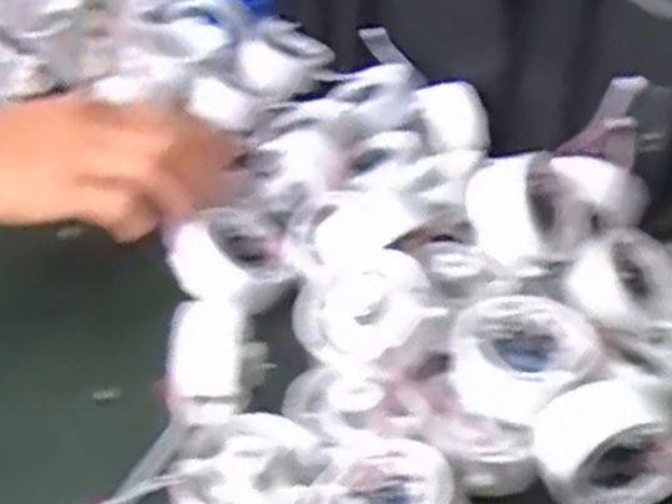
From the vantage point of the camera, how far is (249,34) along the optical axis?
64.5 cm

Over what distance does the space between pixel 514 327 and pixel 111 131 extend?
8.78 inches

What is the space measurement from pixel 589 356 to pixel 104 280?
277mm

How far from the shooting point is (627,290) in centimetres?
45.3

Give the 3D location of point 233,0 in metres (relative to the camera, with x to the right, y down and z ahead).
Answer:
(-0.071, -0.176, 0.664)

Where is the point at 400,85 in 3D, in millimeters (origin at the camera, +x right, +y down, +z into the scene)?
(41, -104, 594)

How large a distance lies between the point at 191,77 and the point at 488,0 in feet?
0.684

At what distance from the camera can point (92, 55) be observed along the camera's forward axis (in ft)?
2.163

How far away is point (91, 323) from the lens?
21.42 inches

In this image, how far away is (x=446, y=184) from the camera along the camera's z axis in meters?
0.471

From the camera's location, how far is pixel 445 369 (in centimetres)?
42.1

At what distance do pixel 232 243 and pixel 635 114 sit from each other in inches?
8.47

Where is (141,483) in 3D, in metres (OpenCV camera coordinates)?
(-0.078, 0.093, 0.389)

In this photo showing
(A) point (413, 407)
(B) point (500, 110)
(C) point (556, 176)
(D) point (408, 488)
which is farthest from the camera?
(B) point (500, 110)

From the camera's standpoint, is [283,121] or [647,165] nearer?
[647,165]

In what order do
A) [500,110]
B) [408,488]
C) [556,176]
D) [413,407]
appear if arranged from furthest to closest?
[500,110] → [556,176] → [413,407] → [408,488]

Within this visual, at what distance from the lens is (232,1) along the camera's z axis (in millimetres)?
663

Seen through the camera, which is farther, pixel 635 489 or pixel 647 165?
pixel 647 165

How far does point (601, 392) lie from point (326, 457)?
0.114 meters

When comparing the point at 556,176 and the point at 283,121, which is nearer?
the point at 556,176

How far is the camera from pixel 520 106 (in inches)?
21.39

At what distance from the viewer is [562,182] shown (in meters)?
0.472

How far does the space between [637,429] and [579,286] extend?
0.103m
